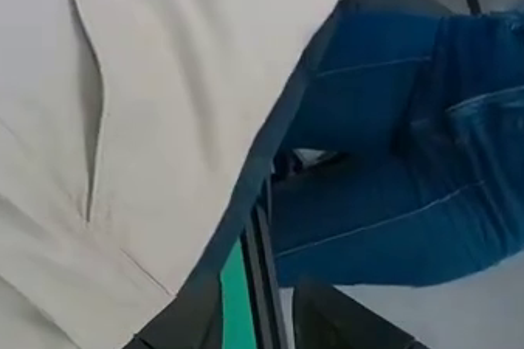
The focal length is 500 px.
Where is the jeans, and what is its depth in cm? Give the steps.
Position in the image: (436, 101)
Edge pixels: (437, 17), (441, 283)
Apparent size = sqrt((441 - 437)^2 + (283 - 17)^2) = 266 px
Real size ≈ 38.2 cm
Depth = focal length * real size / apparent size = 500 * 38.2 / 266 = 71.8 cm
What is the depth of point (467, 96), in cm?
66.5
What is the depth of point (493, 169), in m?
0.648
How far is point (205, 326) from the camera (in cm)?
7.8
